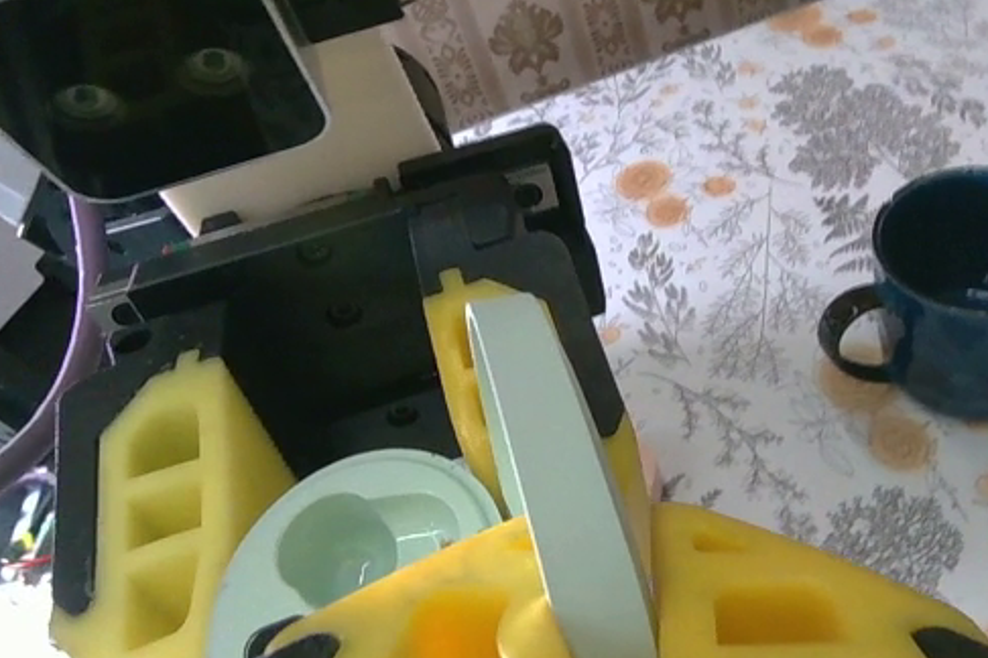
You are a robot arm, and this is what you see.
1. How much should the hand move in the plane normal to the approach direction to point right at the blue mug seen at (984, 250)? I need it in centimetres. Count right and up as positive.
(18.2, -9.6)
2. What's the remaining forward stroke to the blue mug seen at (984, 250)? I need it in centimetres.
27.7
